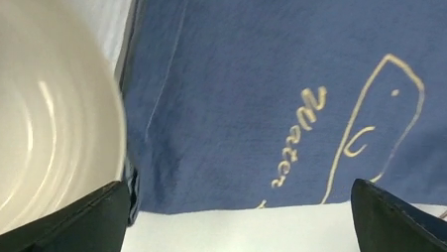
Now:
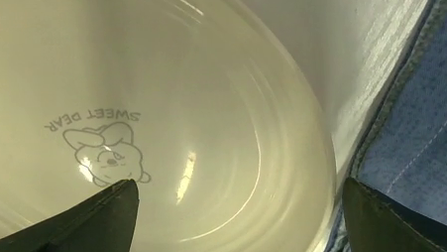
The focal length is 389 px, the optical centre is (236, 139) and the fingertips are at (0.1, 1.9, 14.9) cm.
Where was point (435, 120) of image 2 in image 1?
[161, 71]
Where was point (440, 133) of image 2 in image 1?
[167, 79]
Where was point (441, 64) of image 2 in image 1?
[154, 30]
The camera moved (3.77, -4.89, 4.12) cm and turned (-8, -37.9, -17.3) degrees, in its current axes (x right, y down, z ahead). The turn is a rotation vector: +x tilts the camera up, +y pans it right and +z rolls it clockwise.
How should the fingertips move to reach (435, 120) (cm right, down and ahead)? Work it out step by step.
In image 1: (161, 71)
Lens distortion: small
With the camera's turn undone = (161, 71) rotated by (8, 37.9, 17.3) degrees = (472, 21)
Shift in y = 21 - 120 = -99 px
Pixels from centre = 21 - 139 = -118 px
Depth = (focal length · move down - pixels from centre · move ahead) / shift = (389 · (-4.89) - (-118) · 4.12) / (-99) = (-1902.21 - (-486.16)) / (-99) = -1416.05 / (-99) = 14.3 cm
Right of the camera = (x - centre x) · depth / focal length = (435 - 236) · 14.3 / 389 = 7.3 cm
Down from the camera = (y - centre y) · depth / focal length = (120 - 139) · 14.3 / 389 = -0.7 cm
Offset = (right, down, depth) - fingertips = (7.3, -0.7, 14.3) - (0.1, 1.9, 14.9) = (7.2, -2.6, -0.6) cm
Would closing now pinch that exact spot? no
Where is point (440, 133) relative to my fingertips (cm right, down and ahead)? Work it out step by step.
In image 1: (167, 79)
Lens distortion: small
With the camera's turn undone = (167, 79) rotated by (8, 37.9, 17.3) degrees = (476, 32)
Shift in y = 32 - 133 = -101 px
Pixels from centre = 32 - 139 = -107 px
Depth = (focal length · move down - pixels from centre · move ahead) / shift = (389 · (-4.89) - (-107) · 4.12) / (-101) = (-1902.21 - (-440.84)) / (-101) = -1461.37 / (-101) = 14.5 cm
Right of the camera = (x - centre x) · depth / focal length = (440 - 236) · 14.5 / 389 = 7.6 cm
Down from the camera = (y - centre y) · depth / focal length = (133 - 139) · 14.5 / 389 = -0.2 cm
Offset = (right, down, depth) - fingertips = (7.6, -0.2, 14.5) - (0.1, 1.9, 14.9) = (7.5, -2.1, -0.4) cm
Would closing now pinch that exact spot? no
